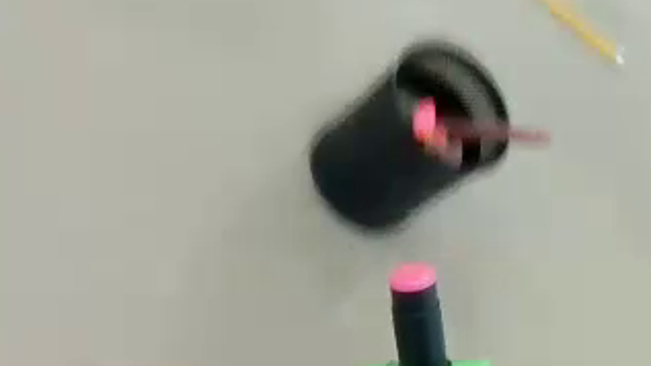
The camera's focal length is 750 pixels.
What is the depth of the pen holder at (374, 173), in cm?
46.5
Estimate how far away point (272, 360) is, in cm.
40.9
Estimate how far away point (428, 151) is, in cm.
39.3
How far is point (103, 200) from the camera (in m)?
0.382
